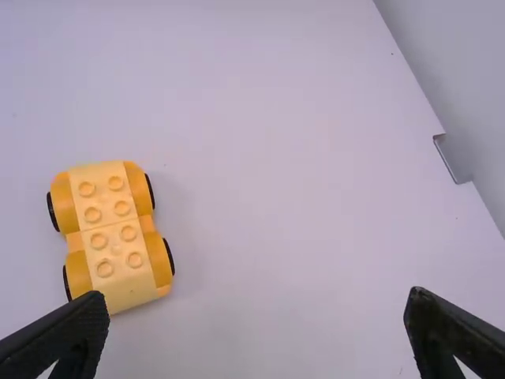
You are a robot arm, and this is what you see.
Query: you're the gripper. is the yellow car seen at (x=100, y=203) less than 0.051 m from your fingertips?
Result: no
